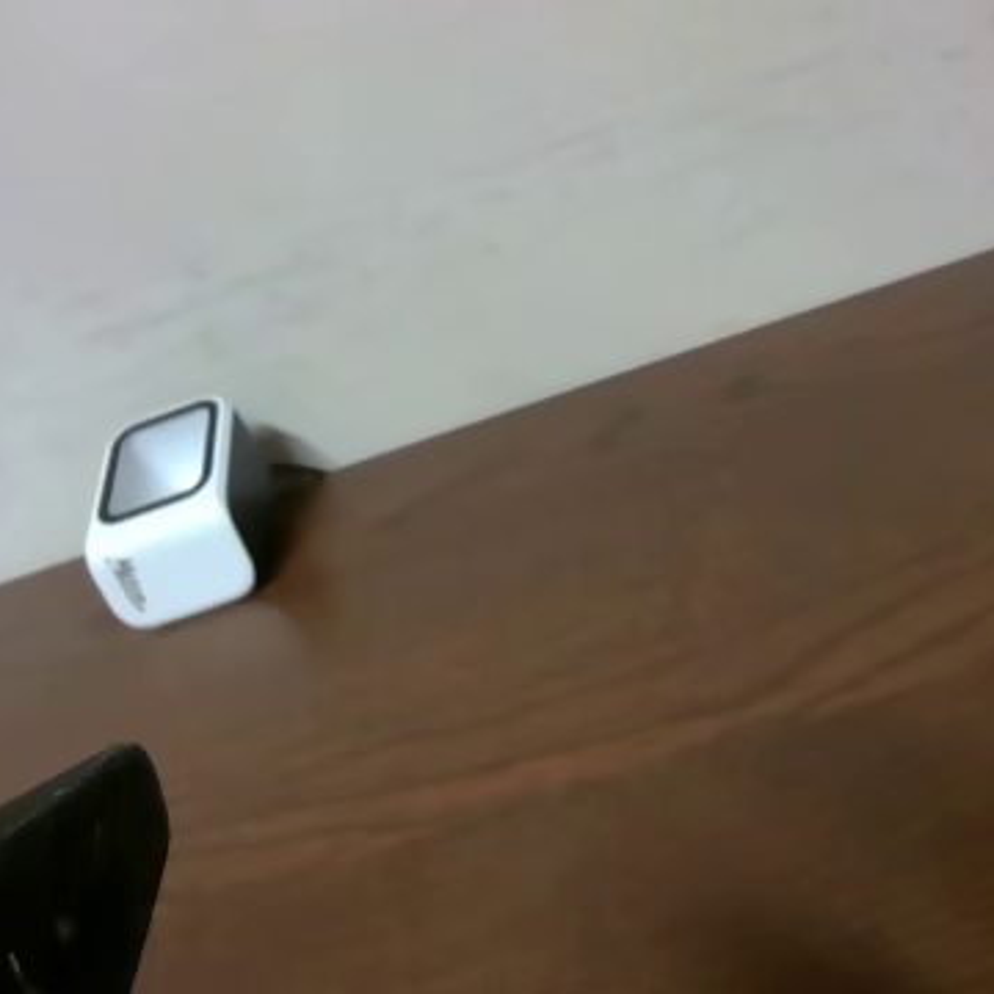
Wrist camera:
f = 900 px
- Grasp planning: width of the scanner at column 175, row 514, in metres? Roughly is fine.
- Roughly 0.12 m
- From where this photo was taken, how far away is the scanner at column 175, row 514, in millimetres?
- Roughly 481 mm
